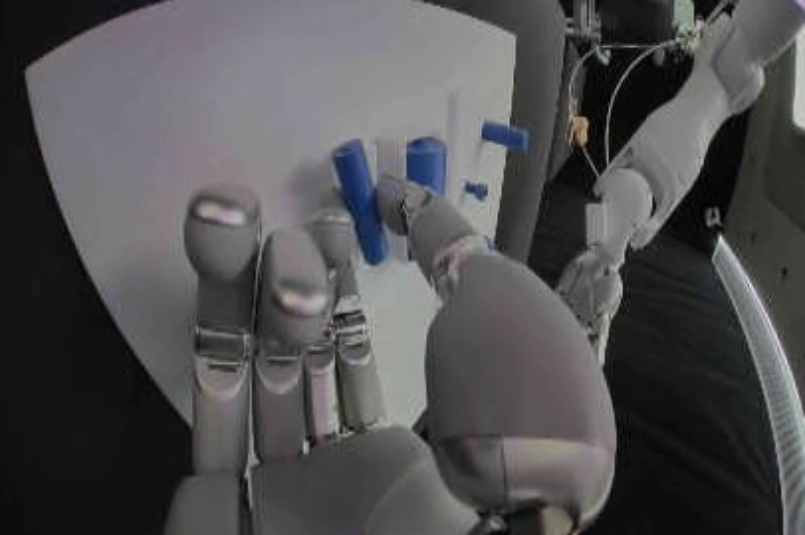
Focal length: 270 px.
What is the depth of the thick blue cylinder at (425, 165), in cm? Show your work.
Actual span ~ 2.1 cm
Opposite edges: (407, 165), (445, 165)
Span in pixels = 445 - 407 = 38 px
Depth = focal length * actual span / span in pixels = 270 * 2.1 / 38 = 14.9 cm
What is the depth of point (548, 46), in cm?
35.9
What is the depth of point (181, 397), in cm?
9.8
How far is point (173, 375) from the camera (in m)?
0.093
